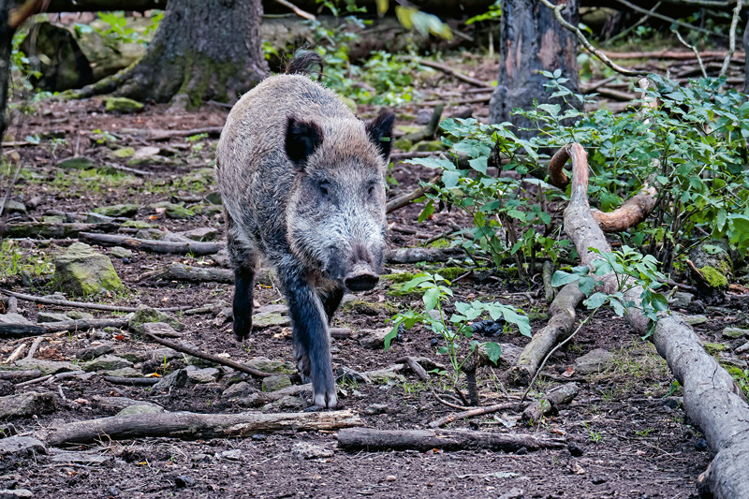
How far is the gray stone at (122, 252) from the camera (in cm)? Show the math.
Edge pixels: (108, 252), (132, 252)
Physical span ≈ 19.6 cm
Span in the image = 132 - 108 = 24 px
Focal length ≈ 1580 px
Depth = focal length × physical span / span in the image = 1580 × 19.6 / 24 = 1290.3 cm
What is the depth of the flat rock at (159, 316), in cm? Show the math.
Edge pixels: (129, 324), (183, 324)
Physical span ≈ 35.4 cm
Span in the image = 183 - 129 = 54 px
Depth = focal length × physical span / span in the image = 1580 × 35.4 / 54 = 1035.8 cm
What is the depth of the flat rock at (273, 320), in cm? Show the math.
Edge pixels: (252, 321), (290, 319)
Physical span ≈ 26.3 cm
Span in the image = √((290 - 252)² + (321 - 319)²) = 38 px
Depth = focal length × physical span / span in the image = 1580 × 26.3 / 38 = 1093.5 cm
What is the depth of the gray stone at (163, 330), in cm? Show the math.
Edge pixels: (141, 324), (181, 335)
Physical span ≈ 26.1 cm
Span in the image = √((181 - 141)² + (335 - 324)²) = 41 px
Depth = focal length × physical span / span in the image = 1580 × 26.1 / 41 = 1005.8 cm
